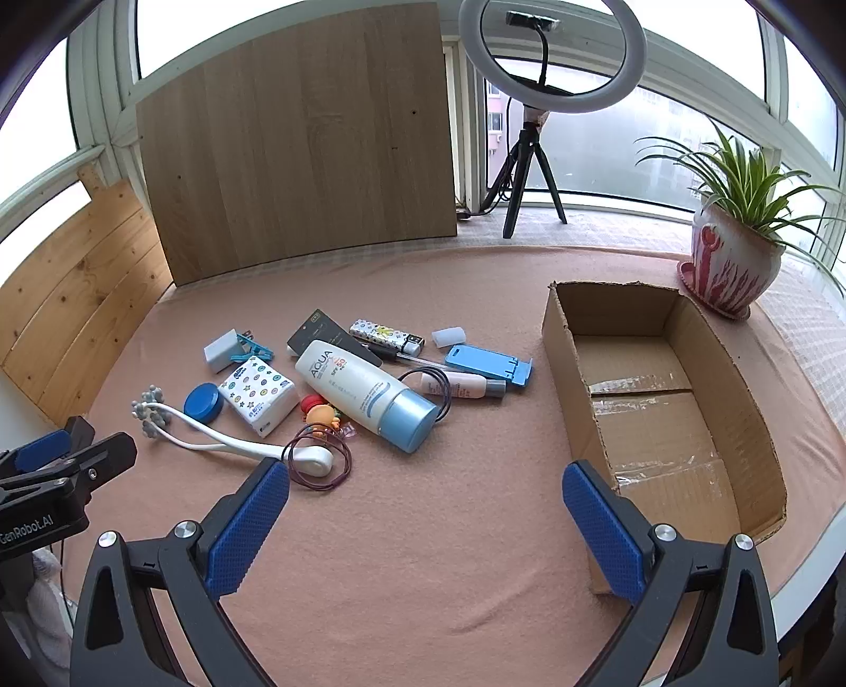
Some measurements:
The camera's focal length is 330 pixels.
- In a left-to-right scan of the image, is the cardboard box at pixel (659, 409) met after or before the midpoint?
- after
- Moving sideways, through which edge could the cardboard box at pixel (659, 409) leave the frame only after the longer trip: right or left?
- left
